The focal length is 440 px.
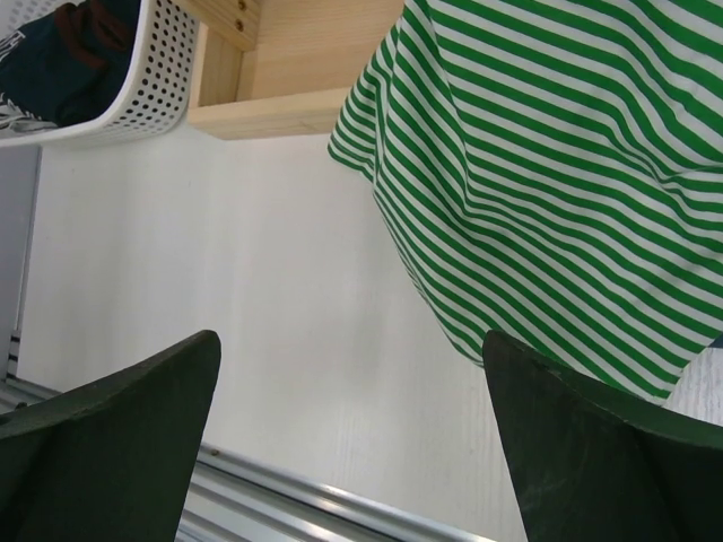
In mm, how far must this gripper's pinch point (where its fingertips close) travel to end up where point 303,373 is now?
267

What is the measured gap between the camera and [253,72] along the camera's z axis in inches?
18.00

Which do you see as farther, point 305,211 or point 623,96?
point 305,211

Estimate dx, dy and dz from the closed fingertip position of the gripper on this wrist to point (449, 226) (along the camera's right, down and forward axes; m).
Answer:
(0.058, -0.050, 0.124)

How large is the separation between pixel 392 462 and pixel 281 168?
0.285 meters

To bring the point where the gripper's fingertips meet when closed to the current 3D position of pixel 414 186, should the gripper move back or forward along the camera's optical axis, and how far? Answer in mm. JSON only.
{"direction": "forward", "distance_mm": 123}

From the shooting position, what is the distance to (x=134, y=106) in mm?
449

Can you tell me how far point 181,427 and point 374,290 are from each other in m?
0.265

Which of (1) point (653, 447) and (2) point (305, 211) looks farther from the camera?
(2) point (305, 211)

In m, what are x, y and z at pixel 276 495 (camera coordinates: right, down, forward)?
(-0.079, 0.204, 0.408)

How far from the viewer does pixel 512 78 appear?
0.223m

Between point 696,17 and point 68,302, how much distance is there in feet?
2.319

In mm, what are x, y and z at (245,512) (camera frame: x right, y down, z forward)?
(-111, 228, 422)

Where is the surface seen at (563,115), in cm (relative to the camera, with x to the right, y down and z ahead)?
(10.1, -8.0, 22.1)

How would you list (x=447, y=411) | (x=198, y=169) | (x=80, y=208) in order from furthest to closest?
(x=80, y=208) > (x=198, y=169) > (x=447, y=411)

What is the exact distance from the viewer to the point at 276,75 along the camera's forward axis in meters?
0.441

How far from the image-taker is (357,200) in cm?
38.7

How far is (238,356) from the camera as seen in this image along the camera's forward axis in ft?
1.450

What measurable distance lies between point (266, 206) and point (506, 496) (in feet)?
1.069

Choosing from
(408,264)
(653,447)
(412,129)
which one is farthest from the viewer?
(408,264)

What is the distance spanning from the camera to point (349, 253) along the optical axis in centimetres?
38.8

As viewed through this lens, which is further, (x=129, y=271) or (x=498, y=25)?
(x=129, y=271)

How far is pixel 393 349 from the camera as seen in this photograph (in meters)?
0.359

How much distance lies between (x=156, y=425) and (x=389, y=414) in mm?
277

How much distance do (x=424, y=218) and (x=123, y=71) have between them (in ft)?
1.503

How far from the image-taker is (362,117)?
0.326 m

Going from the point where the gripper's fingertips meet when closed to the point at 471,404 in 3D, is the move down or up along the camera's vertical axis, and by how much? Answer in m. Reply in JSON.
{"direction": "down", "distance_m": 0.076}
